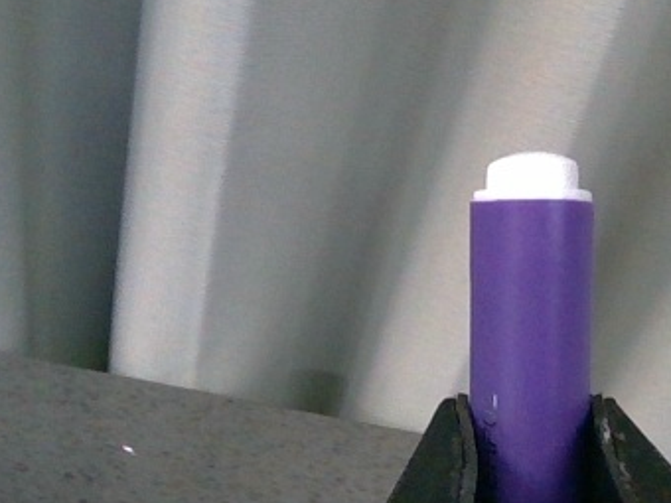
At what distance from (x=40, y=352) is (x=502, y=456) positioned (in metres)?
0.38

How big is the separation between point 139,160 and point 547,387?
0.29m

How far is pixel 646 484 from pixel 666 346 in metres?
0.33

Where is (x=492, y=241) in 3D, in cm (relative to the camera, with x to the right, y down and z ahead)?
(1.8, -0.1, 8.9)

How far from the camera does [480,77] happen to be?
0.33 metres

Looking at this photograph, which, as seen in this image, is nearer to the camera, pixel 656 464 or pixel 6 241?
pixel 656 464

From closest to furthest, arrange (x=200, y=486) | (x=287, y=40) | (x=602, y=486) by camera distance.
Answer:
(x=602, y=486) → (x=287, y=40) → (x=200, y=486)

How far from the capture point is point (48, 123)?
1.206ft

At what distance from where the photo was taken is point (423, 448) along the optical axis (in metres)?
0.09

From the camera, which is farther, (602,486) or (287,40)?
(287,40)

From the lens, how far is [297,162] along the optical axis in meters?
0.35

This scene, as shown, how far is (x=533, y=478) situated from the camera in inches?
3.31

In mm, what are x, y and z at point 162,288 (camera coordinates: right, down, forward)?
(-77, 17, 373)

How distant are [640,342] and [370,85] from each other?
0.19 metres

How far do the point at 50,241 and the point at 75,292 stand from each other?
0.103 feet

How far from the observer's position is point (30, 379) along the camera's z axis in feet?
1.30

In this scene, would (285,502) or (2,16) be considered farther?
(285,502)

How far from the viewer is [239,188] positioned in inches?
13.38

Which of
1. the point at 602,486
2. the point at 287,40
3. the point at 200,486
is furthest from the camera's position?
the point at 200,486

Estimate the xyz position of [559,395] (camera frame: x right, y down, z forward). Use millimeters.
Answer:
(25, 16, 85)

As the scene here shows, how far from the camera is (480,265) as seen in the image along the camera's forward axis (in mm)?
91

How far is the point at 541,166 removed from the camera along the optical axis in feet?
0.29

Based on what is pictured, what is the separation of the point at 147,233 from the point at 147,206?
0.01m
